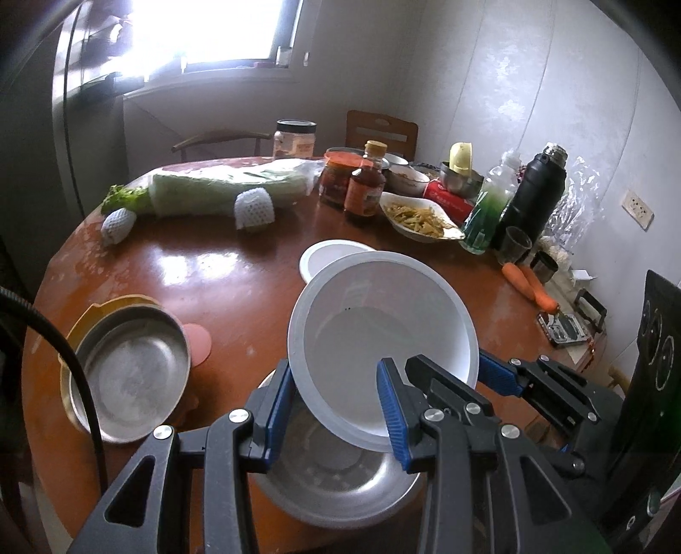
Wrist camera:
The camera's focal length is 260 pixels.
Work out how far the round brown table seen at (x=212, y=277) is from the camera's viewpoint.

Depth: 12.3 in.

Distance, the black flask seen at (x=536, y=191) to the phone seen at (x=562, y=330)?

About 11.2 in, straight-line.

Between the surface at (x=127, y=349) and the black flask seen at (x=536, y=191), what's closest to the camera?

The surface at (x=127, y=349) is closer to the camera.

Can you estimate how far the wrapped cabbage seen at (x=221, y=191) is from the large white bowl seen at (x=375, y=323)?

roughly 13.2 in

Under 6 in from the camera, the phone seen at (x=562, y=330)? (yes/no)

No

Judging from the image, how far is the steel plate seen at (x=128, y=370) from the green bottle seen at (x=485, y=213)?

~23.0 in

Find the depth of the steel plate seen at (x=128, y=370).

7.0 in.

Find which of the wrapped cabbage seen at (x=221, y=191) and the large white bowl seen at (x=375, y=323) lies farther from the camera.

It's the wrapped cabbage.

